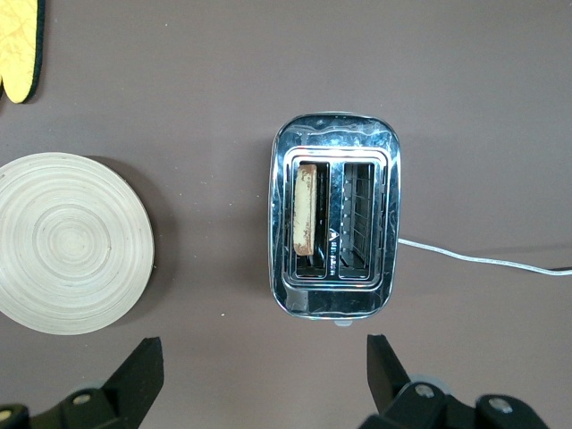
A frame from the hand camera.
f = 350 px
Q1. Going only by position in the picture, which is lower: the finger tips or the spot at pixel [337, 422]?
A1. the spot at pixel [337, 422]

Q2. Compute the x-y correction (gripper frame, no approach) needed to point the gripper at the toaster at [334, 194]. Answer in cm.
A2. right by 6.7 / up by 5.7

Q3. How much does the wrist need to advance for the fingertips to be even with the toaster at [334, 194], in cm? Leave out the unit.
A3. 24.6

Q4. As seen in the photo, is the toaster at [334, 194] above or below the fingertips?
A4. above

